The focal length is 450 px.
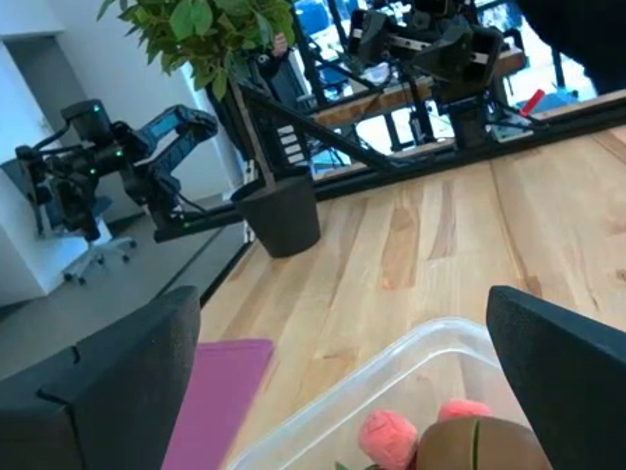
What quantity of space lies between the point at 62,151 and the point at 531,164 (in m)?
0.82

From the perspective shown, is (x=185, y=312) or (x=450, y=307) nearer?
(x=185, y=312)

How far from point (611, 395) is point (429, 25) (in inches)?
21.57

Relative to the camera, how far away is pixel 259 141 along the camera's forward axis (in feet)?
2.17

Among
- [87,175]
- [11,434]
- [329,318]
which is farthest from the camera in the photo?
[87,175]

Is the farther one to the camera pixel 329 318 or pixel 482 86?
pixel 482 86

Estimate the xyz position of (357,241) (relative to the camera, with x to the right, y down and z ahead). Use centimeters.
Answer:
(5.8, 0.8, 60.2)

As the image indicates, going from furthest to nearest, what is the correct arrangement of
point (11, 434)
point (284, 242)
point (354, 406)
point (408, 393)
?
point (284, 242), point (408, 393), point (354, 406), point (11, 434)

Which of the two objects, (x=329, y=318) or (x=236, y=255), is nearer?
(x=329, y=318)

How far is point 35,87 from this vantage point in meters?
4.07

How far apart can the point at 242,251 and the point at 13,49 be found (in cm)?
439.5

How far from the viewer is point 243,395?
39.2cm

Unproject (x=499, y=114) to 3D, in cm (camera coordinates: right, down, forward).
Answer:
(29.8, -19.3, 72.0)

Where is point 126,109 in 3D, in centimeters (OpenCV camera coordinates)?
(-180.8, -121.3, 439.1)

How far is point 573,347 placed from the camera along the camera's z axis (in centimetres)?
7.9

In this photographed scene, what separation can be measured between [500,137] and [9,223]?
375.1 cm

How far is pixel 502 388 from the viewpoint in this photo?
0.30 metres

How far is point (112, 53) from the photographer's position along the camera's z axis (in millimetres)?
4195

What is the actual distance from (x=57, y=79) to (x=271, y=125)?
14.721 feet

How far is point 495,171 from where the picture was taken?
0.65m

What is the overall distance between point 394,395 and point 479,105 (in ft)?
1.80

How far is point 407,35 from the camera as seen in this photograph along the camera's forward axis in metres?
0.54

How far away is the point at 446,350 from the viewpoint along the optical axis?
0.28m
